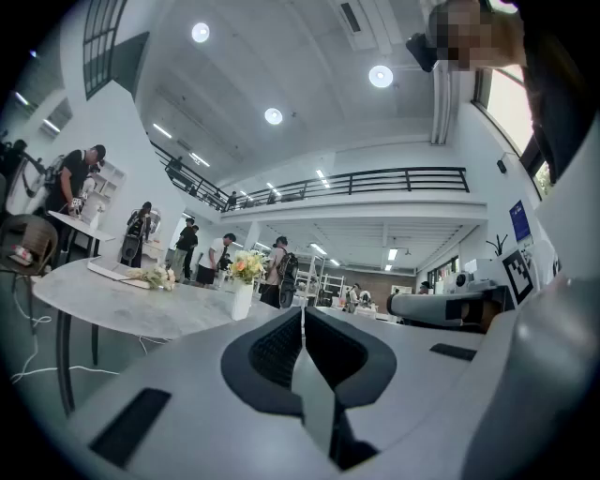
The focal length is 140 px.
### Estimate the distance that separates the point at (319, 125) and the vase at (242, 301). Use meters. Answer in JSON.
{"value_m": 5.00}

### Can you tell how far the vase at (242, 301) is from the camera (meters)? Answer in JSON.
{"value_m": 0.55}

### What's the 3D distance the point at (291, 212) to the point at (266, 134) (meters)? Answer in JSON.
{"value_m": 3.15}

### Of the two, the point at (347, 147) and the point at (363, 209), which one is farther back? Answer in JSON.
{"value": "point at (347, 147)"}

